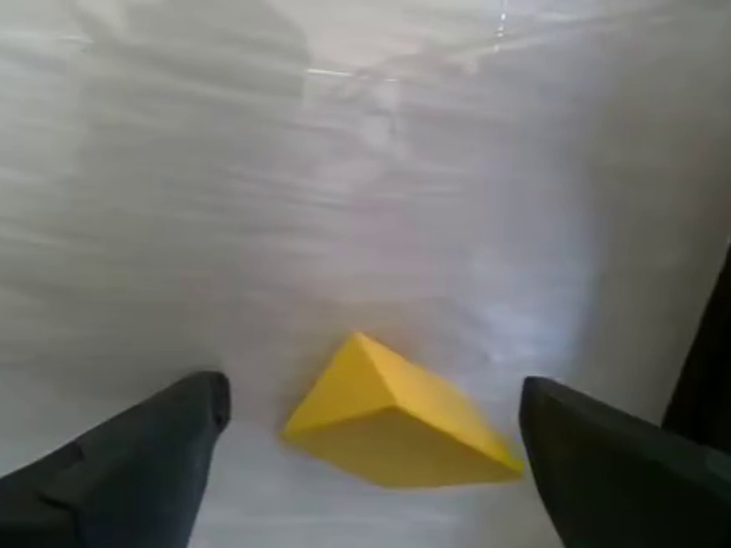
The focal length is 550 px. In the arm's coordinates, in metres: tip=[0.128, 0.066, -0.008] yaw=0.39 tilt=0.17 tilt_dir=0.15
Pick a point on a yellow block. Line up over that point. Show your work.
Yellow block: pixel (396, 424)
Where the gripper would land: (372, 394)
Gap right in the picture ≈ 0.001 m
Gap up in the picture ≈ 0.003 m
Picture right, in the arm's axes = (cos(yaw), sin(yaw)) = (cos(0.39), sin(0.39)) = (0.925, 0.380)
Picture up, in the arm's axes = (-sin(yaw), cos(yaw)) = (-0.380, 0.925)
Move = gap right × picture right + gap up × picture up = 0.001 × (0.925, 0.380) + 0.003 × (-0.380, 0.925) = (0.000, 0.003) m
New position = tip + move = (0.128, 0.066) + (0.000, 0.003) = (0.128, 0.069) m
Length of the move = √(0.000² + 0.003²) = 0.003 m
Lined up before the move (within 0.02 m)? 0.003 < 0.02, so yes
